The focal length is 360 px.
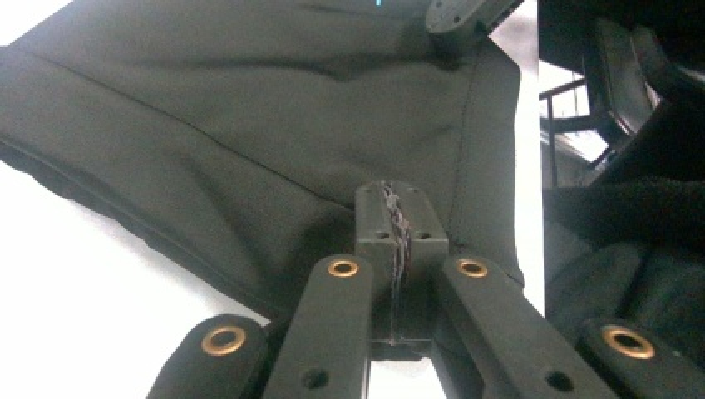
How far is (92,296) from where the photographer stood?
0.363 feet

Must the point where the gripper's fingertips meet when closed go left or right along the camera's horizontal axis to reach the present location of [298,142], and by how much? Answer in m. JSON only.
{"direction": "left", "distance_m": 0.033}

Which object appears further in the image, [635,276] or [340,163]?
[635,276]

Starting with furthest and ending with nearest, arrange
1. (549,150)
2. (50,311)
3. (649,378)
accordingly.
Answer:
(549,150), (50,311), (649,378)

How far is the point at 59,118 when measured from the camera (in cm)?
12.7

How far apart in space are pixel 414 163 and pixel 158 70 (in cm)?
11.9

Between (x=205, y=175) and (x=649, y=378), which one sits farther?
(x=205, y=175)

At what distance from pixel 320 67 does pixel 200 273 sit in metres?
0.117

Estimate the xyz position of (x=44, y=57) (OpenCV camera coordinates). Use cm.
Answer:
(-11.9, -5.5, 13.9)

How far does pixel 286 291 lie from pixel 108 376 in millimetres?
56

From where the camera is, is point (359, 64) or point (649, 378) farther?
point (359, 64)

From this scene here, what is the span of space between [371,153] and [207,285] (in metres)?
0.089

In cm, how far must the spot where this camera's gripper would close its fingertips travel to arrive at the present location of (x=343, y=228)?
1.8

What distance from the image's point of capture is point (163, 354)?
11.0 cm

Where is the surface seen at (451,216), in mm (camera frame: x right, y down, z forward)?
(43, 8, 159)

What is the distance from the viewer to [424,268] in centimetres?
8.0

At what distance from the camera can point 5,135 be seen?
0.117m

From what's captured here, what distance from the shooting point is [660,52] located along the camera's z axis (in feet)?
0.727

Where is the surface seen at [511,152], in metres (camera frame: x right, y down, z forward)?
(0.084, -0.025, 0.191)

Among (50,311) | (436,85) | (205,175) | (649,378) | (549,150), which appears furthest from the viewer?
(549,150)

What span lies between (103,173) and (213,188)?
44 millimetres

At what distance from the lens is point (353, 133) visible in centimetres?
17.1

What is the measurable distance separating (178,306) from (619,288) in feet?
0.776

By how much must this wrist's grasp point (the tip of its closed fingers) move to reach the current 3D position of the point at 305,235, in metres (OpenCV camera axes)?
(-0.026, 0.004, 0.008)

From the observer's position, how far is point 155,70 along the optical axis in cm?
15.1

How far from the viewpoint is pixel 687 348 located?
0.593 feet

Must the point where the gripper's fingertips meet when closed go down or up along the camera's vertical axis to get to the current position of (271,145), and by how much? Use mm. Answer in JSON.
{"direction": "up", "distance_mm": 30}
